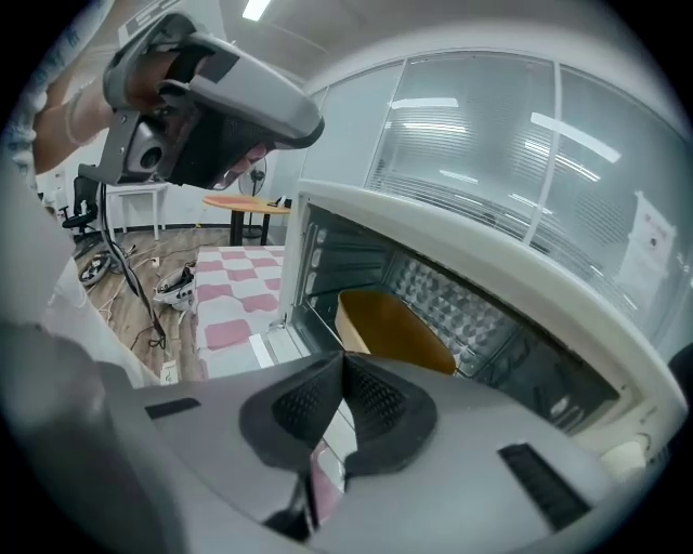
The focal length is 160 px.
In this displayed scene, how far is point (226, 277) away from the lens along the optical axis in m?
0.374

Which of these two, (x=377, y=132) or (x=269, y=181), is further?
(x=269, y=181)

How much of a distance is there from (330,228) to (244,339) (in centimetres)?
23.8

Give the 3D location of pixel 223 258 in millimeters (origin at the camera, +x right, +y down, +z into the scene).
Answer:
(-395, -51, 449)

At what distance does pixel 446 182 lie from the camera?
2.436 ft

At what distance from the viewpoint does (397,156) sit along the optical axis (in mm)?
917

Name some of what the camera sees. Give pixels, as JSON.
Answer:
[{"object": "tan shallow food container", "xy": [389, 331]}]

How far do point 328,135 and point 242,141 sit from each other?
1832 millimetres

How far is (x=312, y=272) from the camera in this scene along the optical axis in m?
0.250

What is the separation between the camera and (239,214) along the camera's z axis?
55.31 inches

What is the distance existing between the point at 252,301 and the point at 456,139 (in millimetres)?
1186

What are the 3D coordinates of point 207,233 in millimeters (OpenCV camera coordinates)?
(-2259, -662, 2126)

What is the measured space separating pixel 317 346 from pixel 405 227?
0.240 meters

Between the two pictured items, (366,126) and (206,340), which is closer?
(206,340)

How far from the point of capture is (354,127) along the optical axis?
1.118 m

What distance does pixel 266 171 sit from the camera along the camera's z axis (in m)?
2.334

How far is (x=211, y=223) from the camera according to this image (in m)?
2.315

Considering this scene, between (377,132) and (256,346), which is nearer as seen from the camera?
(256,346)
